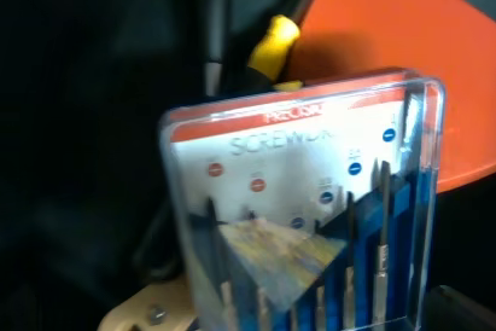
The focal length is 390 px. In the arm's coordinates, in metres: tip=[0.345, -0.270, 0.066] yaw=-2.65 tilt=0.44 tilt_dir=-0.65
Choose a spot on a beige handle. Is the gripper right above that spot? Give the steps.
Beige handle: at (138, 330)
Spot straight below the gripper: (239, 283)
Offset right in the picture: about -0.038 m
Offset up in the picture: about -0.025 m
Picture right, in the arm's axes = (cos(yaw), sin(yaw)) = (cos(-2.65), sin(-2.65)) = (-0.882, -0.472)
Picture up, in the arm's axes = (-sin(yaw), cos(yaw)) = (0.472, -0.882)
Move = offset right * picture right + offset up * picture up = -0.038 * (-0.882, -0.472) + (-0.025) * (0.472, -0.882) = (0.022, 0.040) m
Goal = tip + move = (0.345, -0.270) + (0.022, 0.040) = (0.367, -0.230) m
Distance to move = sqrt(0.022^2 + 0.040^2) = 0.046 m
Lined up (within 0.02 m)? 0.046 >= 0.02, so no
